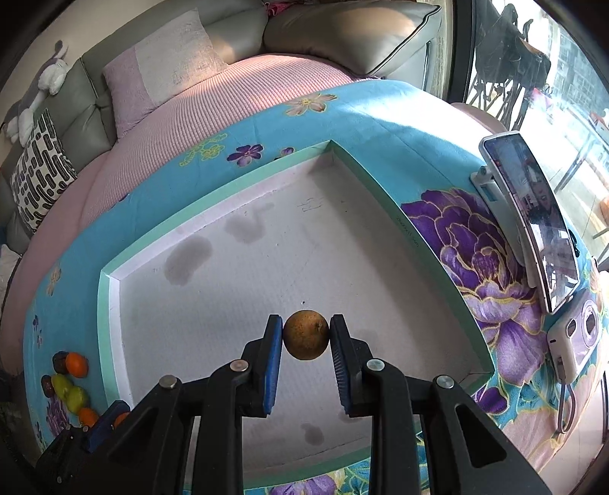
lens-to-surface at (118, 283) distance (centimeters): 21.1
farther target (the surface at (451, 296), the surface at (303, 297)): surface at (303, 297)
nearer the camera, the surface at (219, 398) or the surface at (491, 333): surface at (219, 398)
